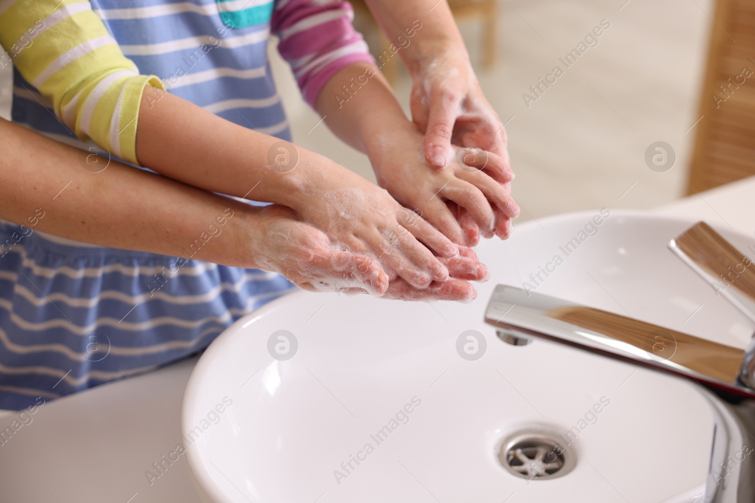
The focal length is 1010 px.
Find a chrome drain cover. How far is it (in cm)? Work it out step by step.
Pixel: (536, 456)
Edge pixels: (499, 449), (575, 461)
Span in the image = sqrt((575 - 499)^2 + (461 - 449)^2) = 77 px
True span ≈ 6.3 cm
Distance = focal length * true span / span in the image = 1010 * 6.3 / 77 = 82.6 cm
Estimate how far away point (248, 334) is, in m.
0.827
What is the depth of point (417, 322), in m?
0.900
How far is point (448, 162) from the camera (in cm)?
85.9
